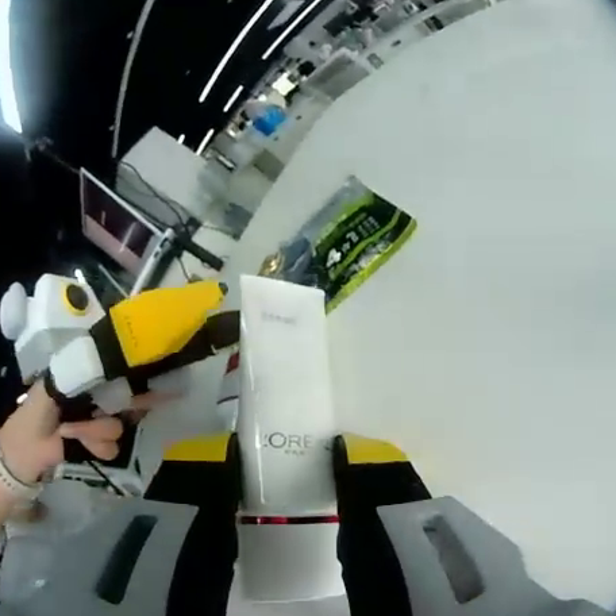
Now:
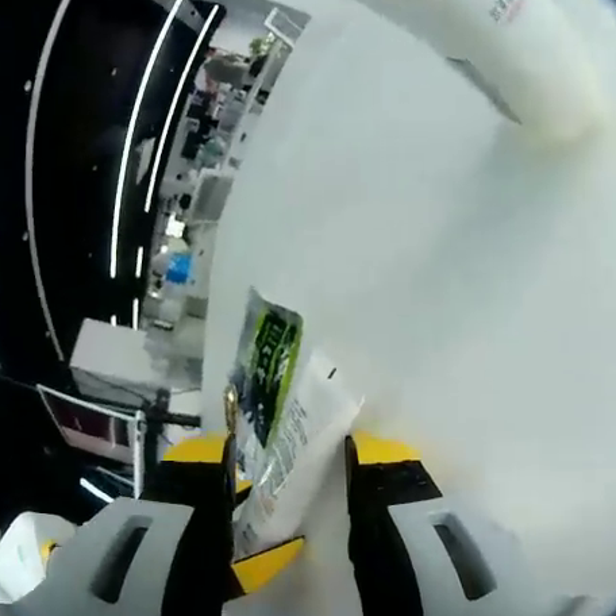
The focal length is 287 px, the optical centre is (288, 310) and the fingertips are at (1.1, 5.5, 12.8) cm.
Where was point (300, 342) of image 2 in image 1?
[402, 245]
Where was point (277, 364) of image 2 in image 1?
[361, 254]
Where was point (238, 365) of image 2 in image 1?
[300, 238]
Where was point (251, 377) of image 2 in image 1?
[316, 255]
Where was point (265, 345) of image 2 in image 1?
[351, 231]
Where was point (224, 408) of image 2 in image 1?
[262, 269]
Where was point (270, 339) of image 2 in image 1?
[361, 228]
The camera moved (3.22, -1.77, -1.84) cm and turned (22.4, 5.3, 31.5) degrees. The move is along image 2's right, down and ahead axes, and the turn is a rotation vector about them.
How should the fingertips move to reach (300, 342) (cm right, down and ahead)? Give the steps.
Match in image 1: (402, 245)
Lens distortion: small
Without the rotation = (402, 245) rotated by (-22.4, -5.3, -31.5) degrees = (351, 314)
Disparity in x = 351 − 300 = 51 px
Pixels from centre = 351 − 288 = 63 px
Depth = (focal length × move right − pixels from centre × move ahead) ÷ disparity = (287 × 3.22 − 63 × (-1.84)) ÷ 51 = (924.14 − (-115.92)) ÷ 51 = 1040.06 ÷ 51 = 20.4 cm
Right of the camera = (x − centre x) × depth ÷ focal length = (300 − 288) × 20.4 ÷ 287 = 0.9 cm
Down from the camera = (y − centre y) × depth ÷ focal length = (342 − 310) × 20.4 ÷ 287 = 2.3 cm
Offset = (right, down, depth) − fingertips = (0.9, 2.3, 20.4) − (1.1, 5.5, 12.8) = (-0.2, -3.2, 7.6) cm
Between the fingers? no
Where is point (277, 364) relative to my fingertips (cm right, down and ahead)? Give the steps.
Match in image 1: (361, 254)
Lens distortion: small
Without the rotation = (361, 254) rotated by (-22.4, -5.3, -31.5) degrees = (324, 340)
Disparity in x = 324 − 277 = 47 px
Pixels from centre = 324 − 288 = 36 px
Depth = (focal length × move right − pixels from centre × move ahead) ÷ disparity = (287 × 3.22 − 36 × (-1.84)) ÷ 47 = (924.14 − (-66.24)) ÷ 47 = 990.38 ÷ 47 = 21.1 cm
Right of the camera = (x − centre x) × depth ÷ focal length = (277 − 288) × 21.1 ÷ 287 = -0.8 cm
Down from the camera = (y − centre y) × depth ÷ focal length = (364 − 310) × 21.1 ÷ 287 = 4.0 cm
Offset = (right, down, depth) − fingertips = (-0.8, 4.0, 21.1) − (1.1, 5.5, 12.8) = (-1.9, -1.5, 8.3) cm
Between the fingers? no
